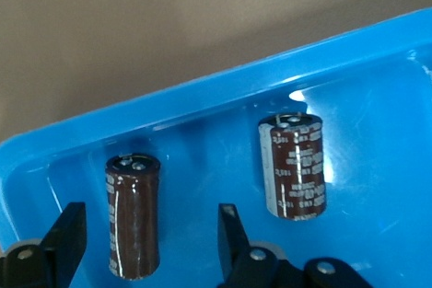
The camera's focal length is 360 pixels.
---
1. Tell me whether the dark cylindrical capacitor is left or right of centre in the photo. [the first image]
left
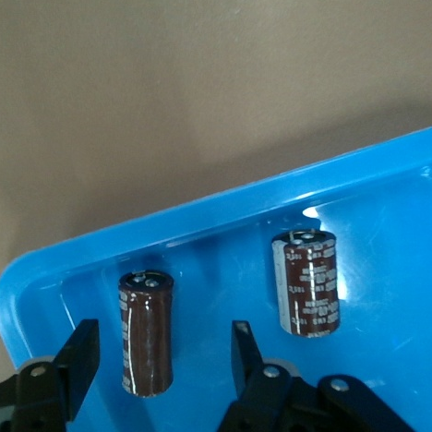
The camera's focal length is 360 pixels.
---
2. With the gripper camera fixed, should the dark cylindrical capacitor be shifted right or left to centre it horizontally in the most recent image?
right
